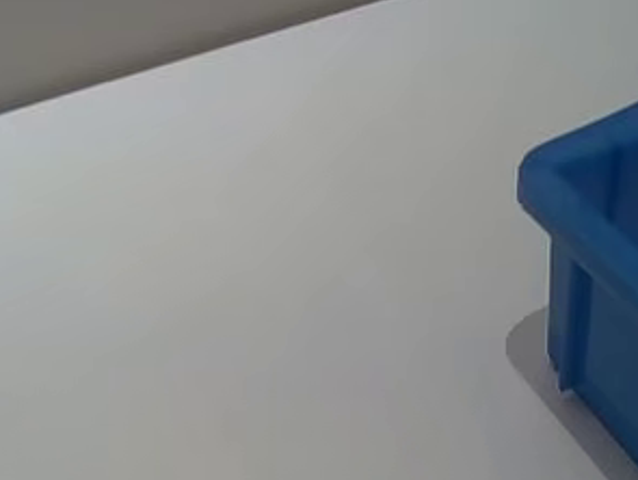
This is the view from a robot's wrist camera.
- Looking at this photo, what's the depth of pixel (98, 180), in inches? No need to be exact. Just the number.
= 14
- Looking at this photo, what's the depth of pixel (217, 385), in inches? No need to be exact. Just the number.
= 10
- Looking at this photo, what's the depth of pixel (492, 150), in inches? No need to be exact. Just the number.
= 13
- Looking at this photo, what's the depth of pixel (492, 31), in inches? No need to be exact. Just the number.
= 16
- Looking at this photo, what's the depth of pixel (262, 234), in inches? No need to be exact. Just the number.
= 12
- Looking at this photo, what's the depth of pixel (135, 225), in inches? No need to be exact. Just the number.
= 13
